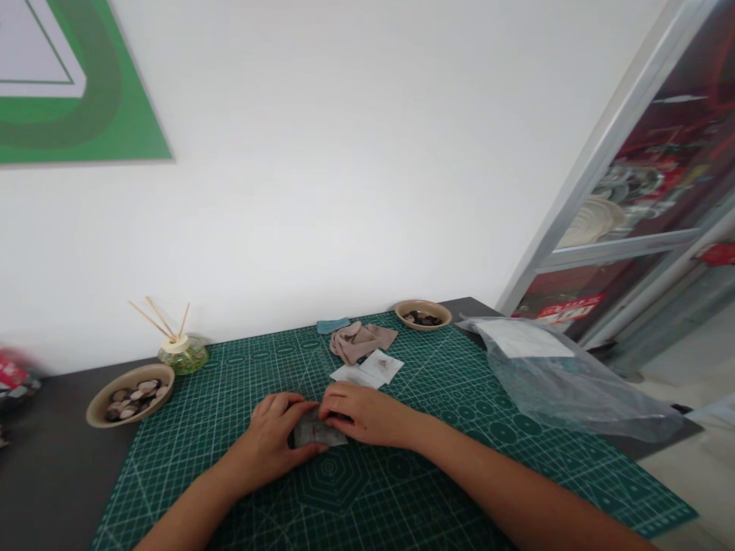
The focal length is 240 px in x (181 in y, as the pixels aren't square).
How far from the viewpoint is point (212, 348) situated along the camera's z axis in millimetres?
437

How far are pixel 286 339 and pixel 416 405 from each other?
0.902 ft

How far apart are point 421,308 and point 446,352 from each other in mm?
129

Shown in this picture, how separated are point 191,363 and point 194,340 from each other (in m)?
0.052

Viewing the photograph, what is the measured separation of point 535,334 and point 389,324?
26.5 cm

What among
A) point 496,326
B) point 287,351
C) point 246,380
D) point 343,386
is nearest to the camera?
point 343,386

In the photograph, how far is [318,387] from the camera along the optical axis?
0.384 metres

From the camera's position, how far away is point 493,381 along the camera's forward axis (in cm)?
43.5

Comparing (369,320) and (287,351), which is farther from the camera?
(369,320)

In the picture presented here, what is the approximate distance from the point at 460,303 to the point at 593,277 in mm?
1053

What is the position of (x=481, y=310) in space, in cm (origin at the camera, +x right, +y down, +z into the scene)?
(26.3, 11.2, 63.3)

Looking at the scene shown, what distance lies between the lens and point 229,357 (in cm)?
42.0

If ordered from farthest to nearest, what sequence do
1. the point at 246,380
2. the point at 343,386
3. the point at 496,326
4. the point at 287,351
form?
the point at 496,326 > the point at 287,351 > the point at 246,380 > the point at 343,386

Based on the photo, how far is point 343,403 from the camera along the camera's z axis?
0.300m

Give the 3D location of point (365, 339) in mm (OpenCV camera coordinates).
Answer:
(-8, 166, 472)

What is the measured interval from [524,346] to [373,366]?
0.857ft

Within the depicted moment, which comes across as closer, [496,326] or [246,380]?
[246,380]

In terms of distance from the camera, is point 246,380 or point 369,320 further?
point 369,320

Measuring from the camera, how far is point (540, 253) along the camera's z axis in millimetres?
669

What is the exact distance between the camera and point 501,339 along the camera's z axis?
48.2 centimetres

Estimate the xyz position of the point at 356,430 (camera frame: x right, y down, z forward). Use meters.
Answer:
(-0.016, 0.251, 0.290)

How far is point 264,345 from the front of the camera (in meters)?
0.458

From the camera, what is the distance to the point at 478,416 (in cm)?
37.1
